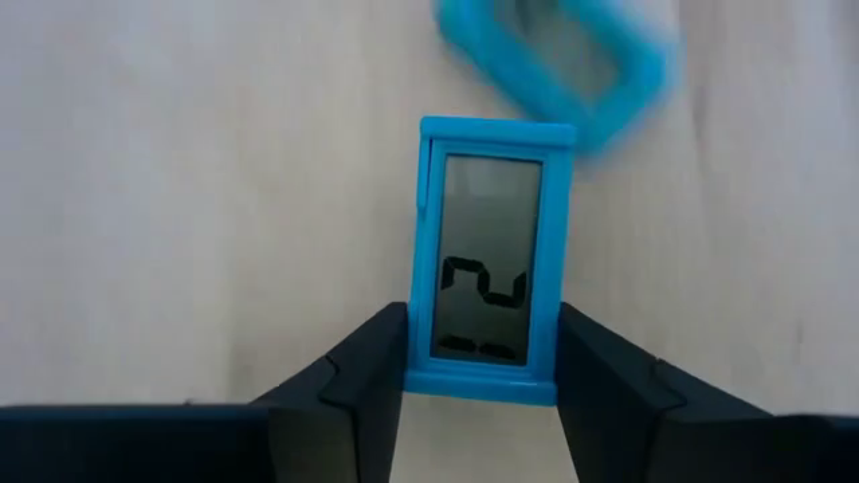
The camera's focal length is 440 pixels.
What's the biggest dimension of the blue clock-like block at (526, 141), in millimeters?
60 mm.
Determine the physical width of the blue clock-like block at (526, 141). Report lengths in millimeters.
32 mm.
